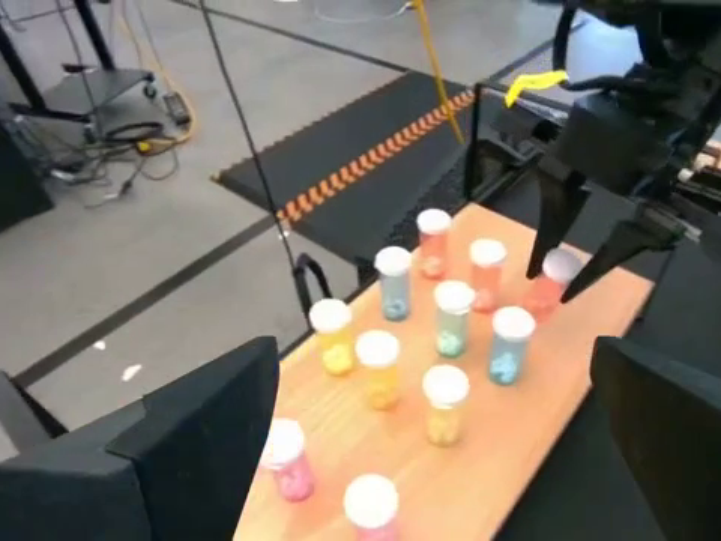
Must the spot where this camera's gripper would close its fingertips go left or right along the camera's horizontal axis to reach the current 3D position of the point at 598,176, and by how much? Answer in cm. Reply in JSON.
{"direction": "right", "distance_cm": 10.7}

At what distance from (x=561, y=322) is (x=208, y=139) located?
2474 mm

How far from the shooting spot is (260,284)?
1.750 m

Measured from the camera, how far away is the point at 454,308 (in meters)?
0.336

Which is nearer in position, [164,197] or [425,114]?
[164,197]

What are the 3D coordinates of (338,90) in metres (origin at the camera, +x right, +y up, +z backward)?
(-0.122, 1.058, -2.892)

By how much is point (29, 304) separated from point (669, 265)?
1969mm

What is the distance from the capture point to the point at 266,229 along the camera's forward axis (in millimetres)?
1979

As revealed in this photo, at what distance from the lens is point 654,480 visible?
8.3 cm

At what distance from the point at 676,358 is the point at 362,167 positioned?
6.355 ft

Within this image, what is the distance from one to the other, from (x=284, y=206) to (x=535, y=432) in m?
1.841

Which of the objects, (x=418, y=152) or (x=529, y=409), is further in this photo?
(x=418, y=152)

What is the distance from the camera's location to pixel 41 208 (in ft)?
7.125

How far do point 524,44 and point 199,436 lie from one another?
12.378 feet

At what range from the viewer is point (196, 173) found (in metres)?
2.326

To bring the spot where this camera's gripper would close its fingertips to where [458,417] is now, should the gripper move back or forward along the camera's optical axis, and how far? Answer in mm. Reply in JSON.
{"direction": "forward", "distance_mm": 200}

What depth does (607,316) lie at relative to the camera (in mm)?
391

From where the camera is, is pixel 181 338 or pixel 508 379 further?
pixel 181 338

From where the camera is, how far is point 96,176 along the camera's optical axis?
2.372 meters

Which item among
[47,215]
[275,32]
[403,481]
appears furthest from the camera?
[275,32]

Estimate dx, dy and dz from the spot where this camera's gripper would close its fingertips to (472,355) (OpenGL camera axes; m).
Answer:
(0.070, -0.047, -0.268)

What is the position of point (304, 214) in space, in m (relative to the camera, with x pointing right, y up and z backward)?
(-0.226, 0.231, -2.028)

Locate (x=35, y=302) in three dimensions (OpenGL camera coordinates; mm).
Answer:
(-1136, -114, -1782)

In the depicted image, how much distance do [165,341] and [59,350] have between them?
339mm

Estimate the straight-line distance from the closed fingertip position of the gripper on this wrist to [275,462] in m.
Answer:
0.192

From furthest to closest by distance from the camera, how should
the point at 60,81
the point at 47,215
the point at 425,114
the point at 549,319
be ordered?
1. the point at 60,81
2. the point at 425,114
3. the point at 47,215
4. the point at 549,319

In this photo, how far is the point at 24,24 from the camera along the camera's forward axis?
371.4 centimetres
